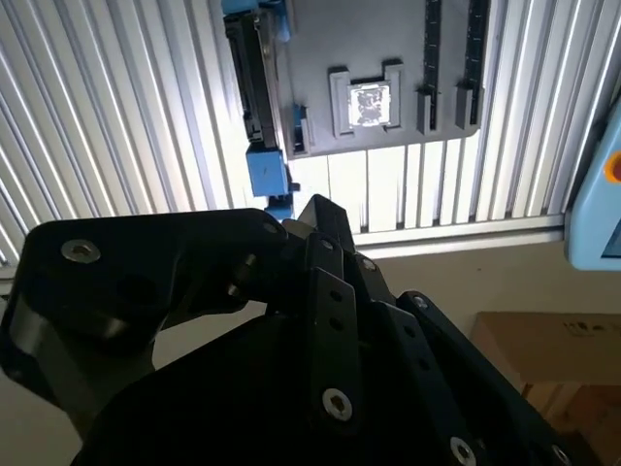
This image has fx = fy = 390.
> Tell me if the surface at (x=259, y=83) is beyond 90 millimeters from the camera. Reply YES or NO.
YES.
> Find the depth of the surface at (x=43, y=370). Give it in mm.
68 millimeters.
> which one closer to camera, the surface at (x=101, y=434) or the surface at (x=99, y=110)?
The surface at (x=101, y=434).
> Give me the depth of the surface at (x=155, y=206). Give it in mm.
395 millimeters.
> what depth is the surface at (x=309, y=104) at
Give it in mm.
340 millimeters.
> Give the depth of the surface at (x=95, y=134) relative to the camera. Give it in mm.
354 millimeters.
